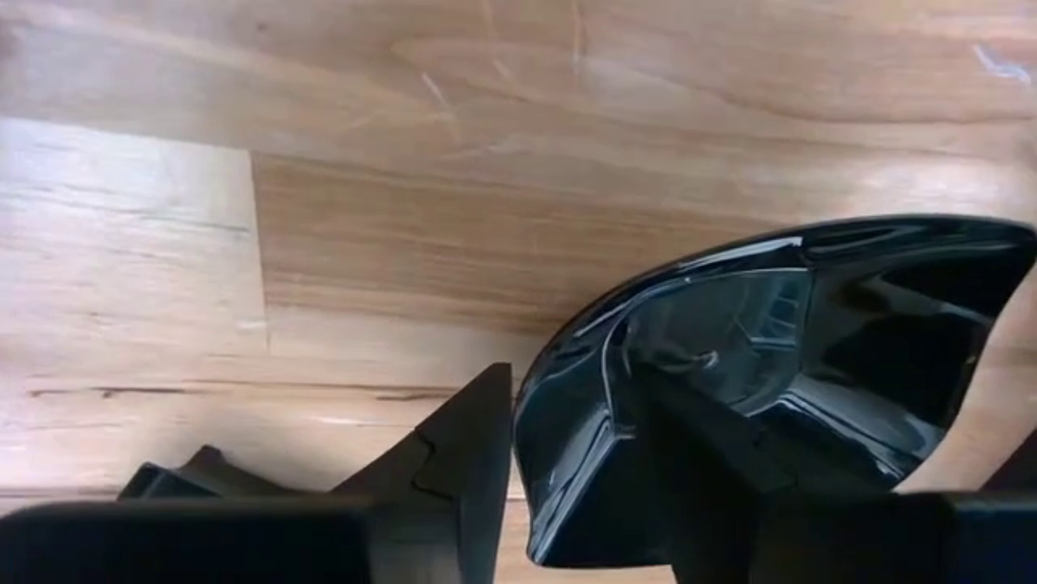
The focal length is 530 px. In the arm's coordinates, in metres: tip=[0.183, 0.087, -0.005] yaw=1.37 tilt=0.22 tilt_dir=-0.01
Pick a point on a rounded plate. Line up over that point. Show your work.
Rounded plate: pixel (794, 357)
Going straight down, the gripper lands at: (581, 382)
Offset right in the picture ≈ 0.044 m
Offset up in the picture ≈ 0.004 m
Picture right, in the arm's axes = (cos(yaw), sin(yaw)) = (cos(1.37), sin(1.37)) = (0.199, 0.980)
Picture up, in the arm's axes = (-sin(yaw), cos(yaw)) = (-0.980, 0.199)
Move = offset right * picture right + offset up * picture up = 0.044 * (0.199, 0.980) + 0.004 * (-0.980, 0.199) = (0.005, 0.044) m
Target = tip + move = (0.183, 0.087) + (0.005, 0.044) = (0.188, 0.131) m
Length of the move = sqrt(0.005^2 + 0.044^2) = 0.044 m
Lined up already (within 0.02 m)? 0.044 >= 0.02, so no
